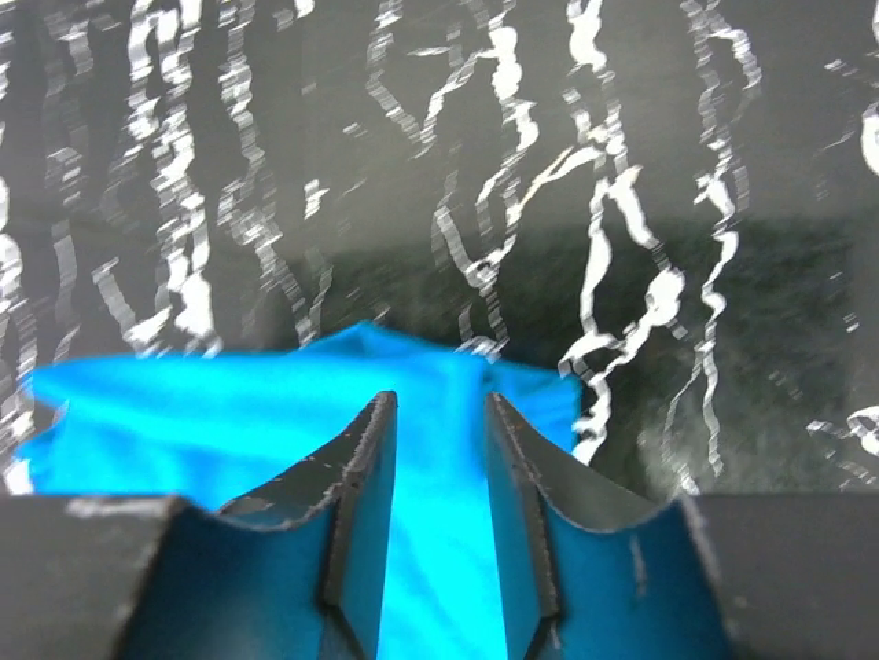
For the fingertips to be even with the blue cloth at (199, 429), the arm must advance 3 centimeters.
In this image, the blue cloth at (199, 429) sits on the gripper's left.
